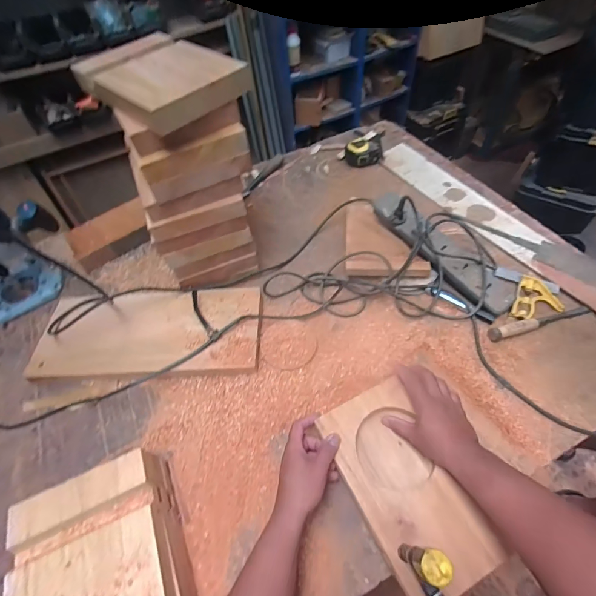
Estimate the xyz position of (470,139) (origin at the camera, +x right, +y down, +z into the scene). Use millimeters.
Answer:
(1200, -1099, 2353)

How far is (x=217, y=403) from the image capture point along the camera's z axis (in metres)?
0.603

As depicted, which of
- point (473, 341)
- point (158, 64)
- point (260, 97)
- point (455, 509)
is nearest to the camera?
point (455, 509)

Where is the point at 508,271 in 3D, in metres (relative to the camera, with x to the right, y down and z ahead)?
(0.442, -0.055, 0.713)

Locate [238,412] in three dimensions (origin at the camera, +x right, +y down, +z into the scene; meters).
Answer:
(-0.104, 0.199, 0.590)

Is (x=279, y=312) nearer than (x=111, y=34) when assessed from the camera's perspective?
Yes

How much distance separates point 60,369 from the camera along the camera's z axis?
618 mm

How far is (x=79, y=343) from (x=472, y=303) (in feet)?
2.483

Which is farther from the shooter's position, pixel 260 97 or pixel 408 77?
pixel 408 77

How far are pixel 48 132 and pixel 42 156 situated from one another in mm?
130

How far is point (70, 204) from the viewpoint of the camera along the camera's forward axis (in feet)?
5.463

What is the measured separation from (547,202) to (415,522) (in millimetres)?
1793

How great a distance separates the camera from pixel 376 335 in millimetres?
659

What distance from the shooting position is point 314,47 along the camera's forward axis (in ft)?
5.222

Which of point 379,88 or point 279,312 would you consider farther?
point 379,88

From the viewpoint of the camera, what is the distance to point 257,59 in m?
1.567

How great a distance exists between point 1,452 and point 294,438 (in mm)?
516

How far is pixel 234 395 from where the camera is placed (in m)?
0.608

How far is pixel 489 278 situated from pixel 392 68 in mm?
1748

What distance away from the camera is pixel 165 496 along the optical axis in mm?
483

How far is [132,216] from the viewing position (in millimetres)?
884

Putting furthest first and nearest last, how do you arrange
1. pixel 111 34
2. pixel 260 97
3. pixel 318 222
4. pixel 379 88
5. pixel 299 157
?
pixel 379 88, pixel 260 97, pixel 111 34, pixel 299 157, pixel 318 222

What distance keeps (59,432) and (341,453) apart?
0.489 m
